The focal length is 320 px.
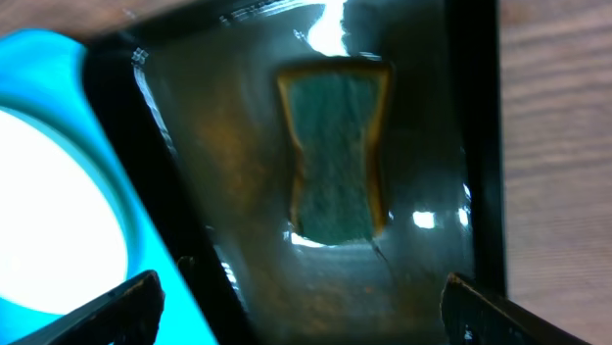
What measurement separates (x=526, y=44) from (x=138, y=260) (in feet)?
0.956

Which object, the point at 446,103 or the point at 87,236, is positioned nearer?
the point at 446,103

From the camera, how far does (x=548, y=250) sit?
0.648 ft

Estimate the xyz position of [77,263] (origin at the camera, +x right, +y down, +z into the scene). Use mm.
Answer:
(-189, 75, 257)

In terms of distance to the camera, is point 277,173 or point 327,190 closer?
point 327,190

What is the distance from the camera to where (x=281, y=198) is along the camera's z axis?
0.692 ft

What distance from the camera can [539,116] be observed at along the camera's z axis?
166 mm

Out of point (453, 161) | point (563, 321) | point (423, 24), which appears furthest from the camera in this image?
point (563, 321)

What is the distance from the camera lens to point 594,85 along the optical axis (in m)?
0.156

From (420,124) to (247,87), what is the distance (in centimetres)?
10.0

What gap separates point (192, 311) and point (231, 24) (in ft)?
0.734

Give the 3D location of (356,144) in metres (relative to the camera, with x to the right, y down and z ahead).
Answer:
(0.025, -0.014, 0.159)

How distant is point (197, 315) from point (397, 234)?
17.9 centimetres

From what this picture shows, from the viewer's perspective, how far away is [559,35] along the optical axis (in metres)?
0.150

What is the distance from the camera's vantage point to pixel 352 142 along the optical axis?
15.9cm

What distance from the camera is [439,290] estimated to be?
0.222 meters

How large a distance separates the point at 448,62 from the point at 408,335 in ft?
0.660

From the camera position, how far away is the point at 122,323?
75 millimetres

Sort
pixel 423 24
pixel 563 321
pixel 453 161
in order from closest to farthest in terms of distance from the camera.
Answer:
pixel 423 24, pixel 453 161, pixel 563 321

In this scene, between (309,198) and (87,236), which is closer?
(309,198)

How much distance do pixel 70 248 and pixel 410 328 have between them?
27.9cm

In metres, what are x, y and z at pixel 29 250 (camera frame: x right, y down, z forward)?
(-0.235, 0.066, 0.264)

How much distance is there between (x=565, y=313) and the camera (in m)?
0.215
